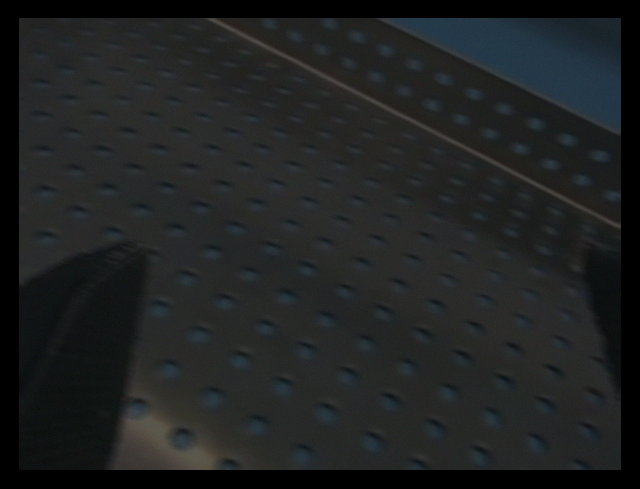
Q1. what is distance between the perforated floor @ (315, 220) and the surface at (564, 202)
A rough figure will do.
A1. It's about 5 inches.

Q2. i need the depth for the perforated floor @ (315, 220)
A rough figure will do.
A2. 10 inches.

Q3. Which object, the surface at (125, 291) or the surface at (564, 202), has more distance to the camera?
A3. The surface at (564, 202), it's more distant.

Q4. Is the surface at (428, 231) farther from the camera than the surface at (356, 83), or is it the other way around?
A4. Probably the surface at (356, 83).

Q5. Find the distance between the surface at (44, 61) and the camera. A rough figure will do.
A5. About 11 inches.

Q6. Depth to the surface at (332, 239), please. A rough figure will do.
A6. Around 10 inches.

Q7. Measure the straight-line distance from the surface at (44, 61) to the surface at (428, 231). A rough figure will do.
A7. Approximately 7 inches.

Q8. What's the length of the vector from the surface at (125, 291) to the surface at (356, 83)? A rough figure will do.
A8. About 10 inches, straight-line.

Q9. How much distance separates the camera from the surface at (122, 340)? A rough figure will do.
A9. The surface at (122, 340) sits about 4 inches away.

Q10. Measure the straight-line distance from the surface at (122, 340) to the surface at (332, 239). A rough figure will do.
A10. I'd say 6 inches.

